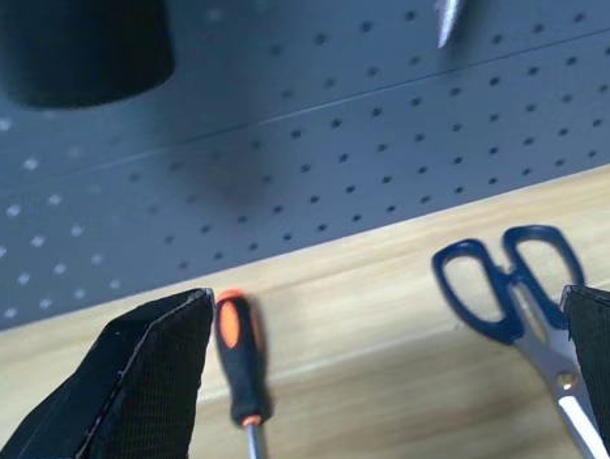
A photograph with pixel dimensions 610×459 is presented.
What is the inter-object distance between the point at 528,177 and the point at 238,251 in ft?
0.690

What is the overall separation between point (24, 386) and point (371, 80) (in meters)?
0.285

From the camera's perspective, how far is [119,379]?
0.222 ft

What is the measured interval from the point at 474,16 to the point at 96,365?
0.276 metres

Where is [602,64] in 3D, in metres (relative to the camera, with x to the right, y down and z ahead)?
(0.183, -0.102, 0.308)

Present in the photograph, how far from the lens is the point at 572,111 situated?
326mm

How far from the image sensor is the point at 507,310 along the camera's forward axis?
276mm

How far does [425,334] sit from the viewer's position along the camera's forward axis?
0.941 feet

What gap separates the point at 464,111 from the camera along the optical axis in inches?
12.47

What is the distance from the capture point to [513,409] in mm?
241

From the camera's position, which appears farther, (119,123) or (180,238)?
(180,238)

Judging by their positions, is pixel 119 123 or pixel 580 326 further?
pixel 119 123

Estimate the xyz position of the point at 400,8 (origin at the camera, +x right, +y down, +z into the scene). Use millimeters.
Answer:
(50, -115, 272)

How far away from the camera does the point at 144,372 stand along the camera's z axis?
7.3 cm

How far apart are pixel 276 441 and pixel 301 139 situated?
0.173 metres

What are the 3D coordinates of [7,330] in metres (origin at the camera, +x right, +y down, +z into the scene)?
(-0.212, 0.072, 0.375)

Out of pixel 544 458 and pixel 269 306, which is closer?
pixel 544 458

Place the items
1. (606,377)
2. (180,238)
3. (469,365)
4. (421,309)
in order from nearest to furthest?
(606,377), (469,365), (421,309), (180,238)

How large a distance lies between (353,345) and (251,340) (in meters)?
0.058

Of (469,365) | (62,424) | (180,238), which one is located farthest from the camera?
(180,238)

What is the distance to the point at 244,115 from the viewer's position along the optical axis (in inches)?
11.84

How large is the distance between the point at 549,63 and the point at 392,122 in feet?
0.328

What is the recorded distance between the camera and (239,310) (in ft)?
0.978
